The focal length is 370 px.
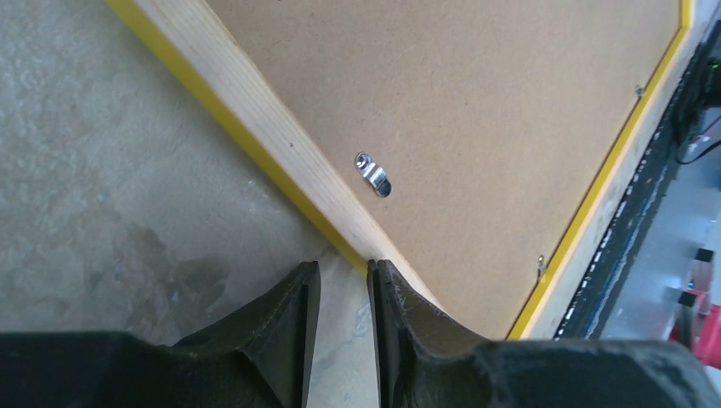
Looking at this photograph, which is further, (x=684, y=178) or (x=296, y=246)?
(x=684, y=178)

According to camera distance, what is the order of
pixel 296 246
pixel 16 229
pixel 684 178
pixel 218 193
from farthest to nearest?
pixel 684 178
pixel 296 246
pixel 218 193
pixel 16 229

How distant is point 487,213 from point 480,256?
0.03m

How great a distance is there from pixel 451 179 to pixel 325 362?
0.11 m

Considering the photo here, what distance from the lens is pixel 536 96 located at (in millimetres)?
226

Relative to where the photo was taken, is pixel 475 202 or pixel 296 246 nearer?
pixel 296 246

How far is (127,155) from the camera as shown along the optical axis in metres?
0.10

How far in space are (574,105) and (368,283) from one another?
208mm

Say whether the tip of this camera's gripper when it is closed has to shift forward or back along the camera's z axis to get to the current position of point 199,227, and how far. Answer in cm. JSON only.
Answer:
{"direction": "back", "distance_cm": 2.7}

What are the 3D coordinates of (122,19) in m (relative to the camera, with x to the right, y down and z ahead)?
(-0.065, -0.050, 0.096)

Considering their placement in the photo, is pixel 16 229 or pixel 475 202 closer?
pixel 16 229

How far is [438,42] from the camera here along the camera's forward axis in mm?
164

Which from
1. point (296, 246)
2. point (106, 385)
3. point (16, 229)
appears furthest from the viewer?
point (296, 246)

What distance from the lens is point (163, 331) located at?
120mm

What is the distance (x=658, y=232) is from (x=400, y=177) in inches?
21.25

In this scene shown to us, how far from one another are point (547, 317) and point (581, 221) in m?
0.10

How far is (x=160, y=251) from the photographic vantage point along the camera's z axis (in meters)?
0.11

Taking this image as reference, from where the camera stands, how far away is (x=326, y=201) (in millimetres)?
130

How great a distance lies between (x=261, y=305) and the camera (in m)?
0.10

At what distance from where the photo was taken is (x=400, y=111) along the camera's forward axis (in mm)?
157

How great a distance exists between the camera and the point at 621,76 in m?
0.31

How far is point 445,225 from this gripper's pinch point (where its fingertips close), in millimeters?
69

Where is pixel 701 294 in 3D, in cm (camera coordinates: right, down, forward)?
(72.2, 18.7, 77.9)

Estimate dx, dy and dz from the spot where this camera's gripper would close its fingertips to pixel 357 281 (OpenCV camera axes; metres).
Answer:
(0.004, 0.010, 0.023)

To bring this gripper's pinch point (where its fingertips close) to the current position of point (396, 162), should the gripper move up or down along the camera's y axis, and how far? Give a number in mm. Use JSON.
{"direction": "up", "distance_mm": 45}

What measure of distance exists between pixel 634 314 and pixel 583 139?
39.0cm

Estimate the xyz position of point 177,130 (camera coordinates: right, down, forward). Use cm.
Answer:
(-5.7, -2.4, 11.0)
